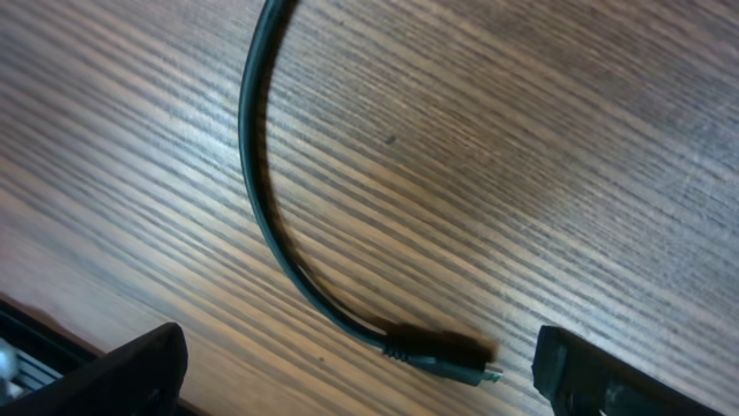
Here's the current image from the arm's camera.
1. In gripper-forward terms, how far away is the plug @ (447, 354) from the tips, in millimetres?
36 mm
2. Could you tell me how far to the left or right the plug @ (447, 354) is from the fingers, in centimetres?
3.1 cm to the right
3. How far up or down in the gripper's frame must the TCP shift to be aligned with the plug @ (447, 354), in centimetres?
4.0 cm down
